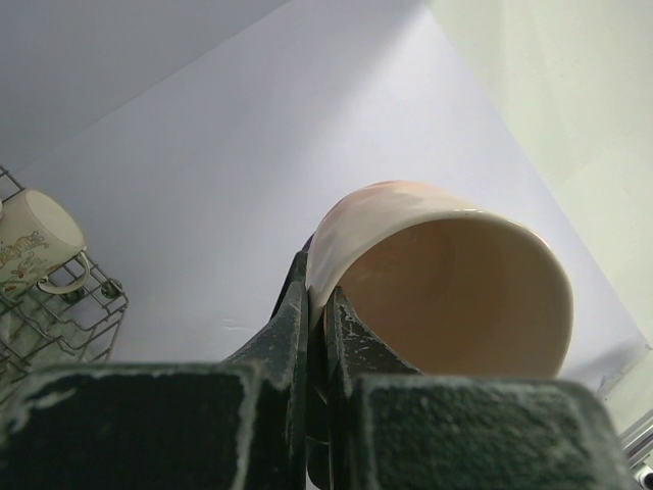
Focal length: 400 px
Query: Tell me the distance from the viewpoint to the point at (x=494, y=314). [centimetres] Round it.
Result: 17 cm
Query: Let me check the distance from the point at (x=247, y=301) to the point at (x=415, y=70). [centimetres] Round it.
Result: 56 cm
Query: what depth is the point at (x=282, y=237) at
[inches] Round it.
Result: 29 in
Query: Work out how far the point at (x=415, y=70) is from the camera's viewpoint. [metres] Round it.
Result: 0.80 m
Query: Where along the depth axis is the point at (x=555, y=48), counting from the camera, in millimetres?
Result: 863 mm
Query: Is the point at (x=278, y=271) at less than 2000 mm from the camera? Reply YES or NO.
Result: YES
